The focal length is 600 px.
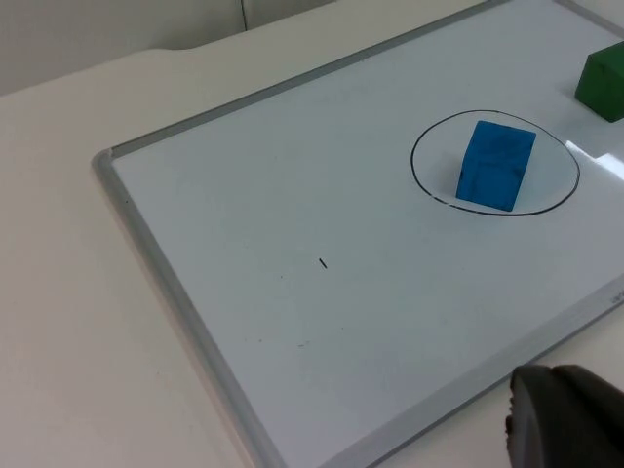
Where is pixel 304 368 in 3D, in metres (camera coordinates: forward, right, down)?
(0.425, -0.008, 0.088)

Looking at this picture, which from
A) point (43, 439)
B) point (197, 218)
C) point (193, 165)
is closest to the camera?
point (43, 439)

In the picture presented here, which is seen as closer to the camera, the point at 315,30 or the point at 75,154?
the point at 75,154

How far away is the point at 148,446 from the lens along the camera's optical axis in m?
0.393

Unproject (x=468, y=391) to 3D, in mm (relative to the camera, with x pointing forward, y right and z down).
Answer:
(408, 103, 100)

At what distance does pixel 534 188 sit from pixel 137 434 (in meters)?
0.379

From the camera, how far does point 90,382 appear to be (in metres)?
0.425

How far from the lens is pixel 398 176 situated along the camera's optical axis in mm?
547

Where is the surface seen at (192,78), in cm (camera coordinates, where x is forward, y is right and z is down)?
(66.8, -13.7, -18.5)

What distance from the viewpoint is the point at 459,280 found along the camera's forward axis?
0.468 meters

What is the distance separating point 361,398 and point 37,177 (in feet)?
1.233

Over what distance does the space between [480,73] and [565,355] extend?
1.124 ft

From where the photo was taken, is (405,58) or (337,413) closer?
(337,413)

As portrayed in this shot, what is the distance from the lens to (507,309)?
449 millimetres

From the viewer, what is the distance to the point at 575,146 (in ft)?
1.844

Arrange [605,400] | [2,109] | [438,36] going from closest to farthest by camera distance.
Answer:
[605,400], [2,109], [438,36]

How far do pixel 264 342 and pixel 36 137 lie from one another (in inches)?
13.72

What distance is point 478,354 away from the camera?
16.75 inches

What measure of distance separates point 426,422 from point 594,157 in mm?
311

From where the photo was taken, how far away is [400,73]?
2.142 feet

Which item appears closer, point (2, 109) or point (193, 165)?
point (193, 165)

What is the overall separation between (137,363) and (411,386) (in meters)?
0.196

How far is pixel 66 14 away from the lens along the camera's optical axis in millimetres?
652
